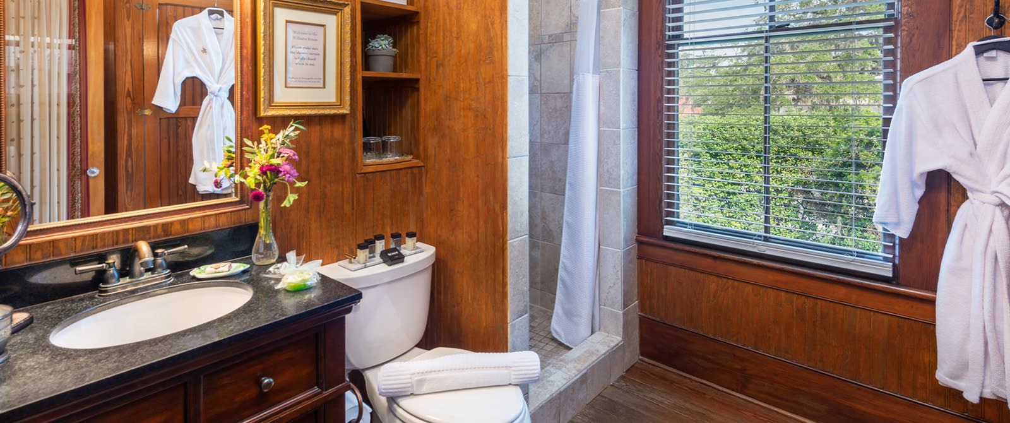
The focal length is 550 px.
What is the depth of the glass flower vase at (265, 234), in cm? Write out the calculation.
Opposite edges: (267, 192), (267, 265)
Real size ≈ 22.7 cm
Apparent size = 265 - 192 = 73 px
Depth = focal length × real size / apparent size = 550 × 22.7 / 73 = 171.0 cm
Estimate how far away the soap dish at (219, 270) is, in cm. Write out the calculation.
Opposite edges: (189, 273), (250, 266)
Real size ≈ 17.8 cm
Apparent size = √((250 - 189)² + (273 - 266)²) = 61 px
Depth = focal length × real size / apparent size = 550 × 17.8 / 61 = 160.5 cm
